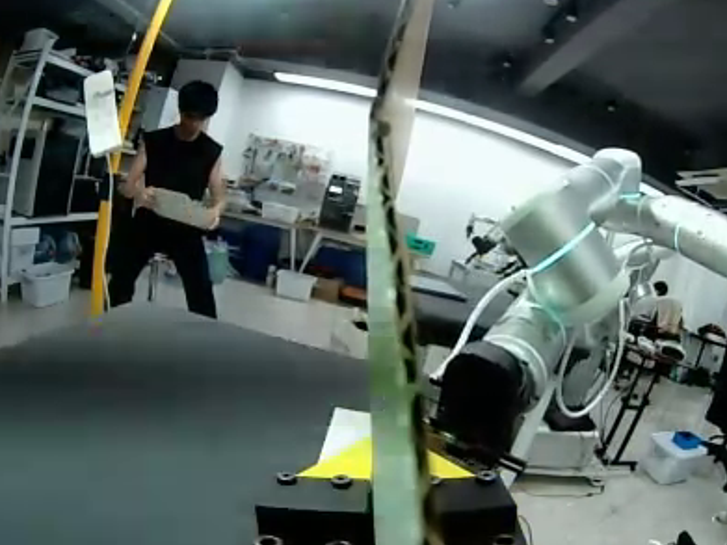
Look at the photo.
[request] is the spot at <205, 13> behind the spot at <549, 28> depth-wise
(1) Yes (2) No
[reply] (1) Yes
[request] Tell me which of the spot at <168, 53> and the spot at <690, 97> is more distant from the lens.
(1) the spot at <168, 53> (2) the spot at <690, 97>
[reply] (1) the spot at <168, 53>
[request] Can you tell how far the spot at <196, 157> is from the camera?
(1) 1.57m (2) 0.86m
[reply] (1) 1.57m
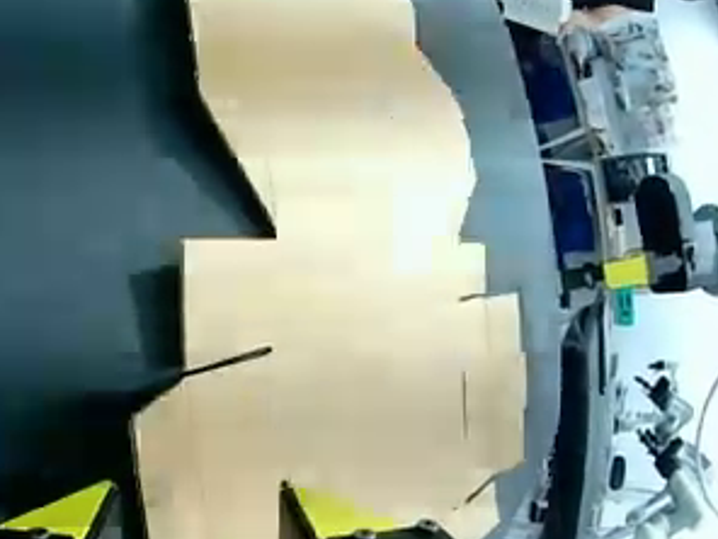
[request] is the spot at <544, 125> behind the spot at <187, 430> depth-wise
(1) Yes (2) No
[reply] (1) Yes
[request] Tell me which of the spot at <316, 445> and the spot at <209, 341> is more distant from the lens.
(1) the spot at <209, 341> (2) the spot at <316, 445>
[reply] (2) the spot at <316, 445>
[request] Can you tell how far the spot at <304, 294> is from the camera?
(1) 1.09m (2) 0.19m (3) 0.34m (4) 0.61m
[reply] (2) 0.19m
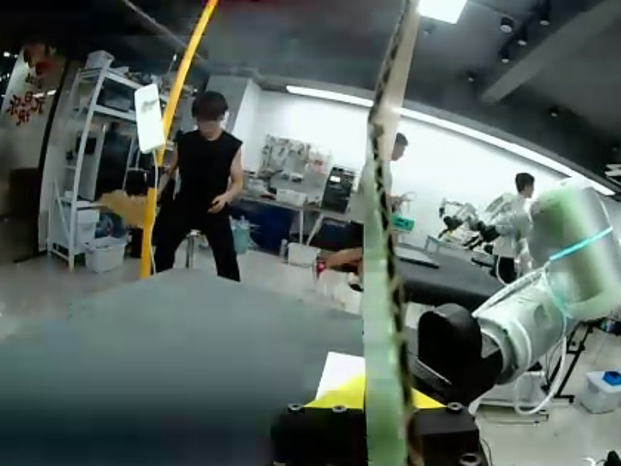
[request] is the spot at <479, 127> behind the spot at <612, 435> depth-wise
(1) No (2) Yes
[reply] (2) Yes
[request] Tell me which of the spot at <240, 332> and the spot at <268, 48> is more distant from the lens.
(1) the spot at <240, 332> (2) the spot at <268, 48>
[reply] (2) the spot at <268, 48>
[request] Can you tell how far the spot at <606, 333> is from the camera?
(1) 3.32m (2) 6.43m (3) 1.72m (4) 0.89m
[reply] (1) 3.32m
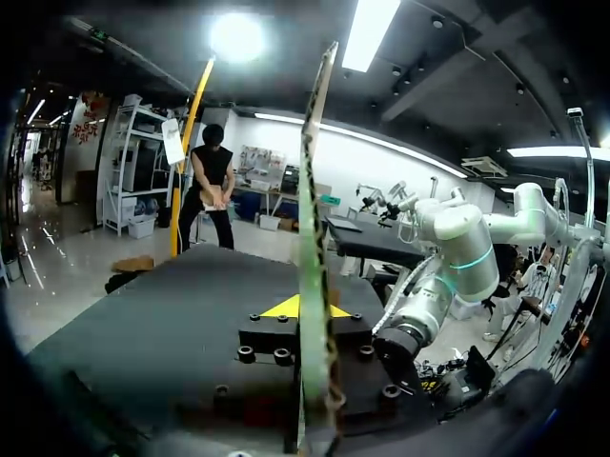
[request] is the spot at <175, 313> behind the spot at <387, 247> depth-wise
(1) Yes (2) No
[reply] (2) No
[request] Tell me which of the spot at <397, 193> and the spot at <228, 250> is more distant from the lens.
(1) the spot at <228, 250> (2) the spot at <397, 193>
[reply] (2) the spot at <397, 193>
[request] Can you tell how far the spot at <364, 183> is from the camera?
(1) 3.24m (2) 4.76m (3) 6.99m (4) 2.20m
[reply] (2) 4.76m
